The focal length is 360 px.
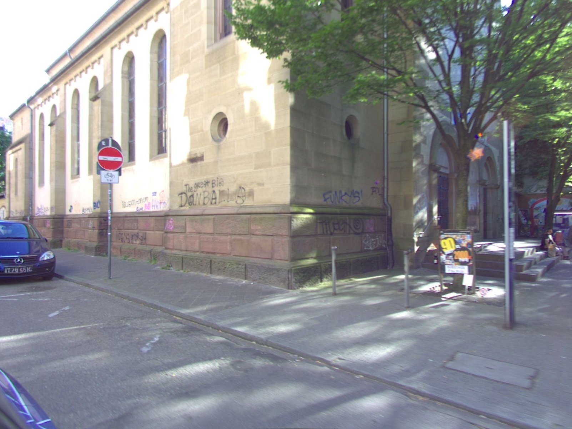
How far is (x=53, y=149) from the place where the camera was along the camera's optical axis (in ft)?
62.7

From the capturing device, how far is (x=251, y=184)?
8.46 m

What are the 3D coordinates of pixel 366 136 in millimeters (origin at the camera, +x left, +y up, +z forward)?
(-2275, 2140, 9943)

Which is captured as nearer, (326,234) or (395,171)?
(326,234)

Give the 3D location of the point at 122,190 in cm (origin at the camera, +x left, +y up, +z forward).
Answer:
(648, 94, 1440)

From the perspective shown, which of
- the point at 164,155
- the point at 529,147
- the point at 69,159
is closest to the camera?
the point at 164,155

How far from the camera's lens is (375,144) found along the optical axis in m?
10.3

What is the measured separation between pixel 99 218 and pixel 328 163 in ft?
34.5

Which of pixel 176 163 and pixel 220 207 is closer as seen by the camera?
pixel 220 207

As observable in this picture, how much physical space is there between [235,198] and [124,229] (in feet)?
23.4

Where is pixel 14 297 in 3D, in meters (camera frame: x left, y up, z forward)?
(5.77, -1.72, 7.79)

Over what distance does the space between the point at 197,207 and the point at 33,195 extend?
1897 cm

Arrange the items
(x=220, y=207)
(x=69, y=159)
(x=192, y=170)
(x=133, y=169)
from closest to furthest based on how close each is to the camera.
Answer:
(x=220, y=207) → (x=192, y=170) → (x=133, y=169) → (x=69, y=159)

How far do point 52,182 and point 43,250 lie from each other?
11.3 metres

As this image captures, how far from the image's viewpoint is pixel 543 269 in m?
9.64

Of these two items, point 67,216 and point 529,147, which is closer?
point 67,216

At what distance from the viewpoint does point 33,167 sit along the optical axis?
23284 millimetres

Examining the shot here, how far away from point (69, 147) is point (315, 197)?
53.1 ft

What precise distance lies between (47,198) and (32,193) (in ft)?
9.31

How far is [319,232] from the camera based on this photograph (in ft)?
26.7

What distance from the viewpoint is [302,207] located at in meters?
7.89

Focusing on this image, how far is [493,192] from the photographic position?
17.3m

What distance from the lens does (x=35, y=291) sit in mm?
8594
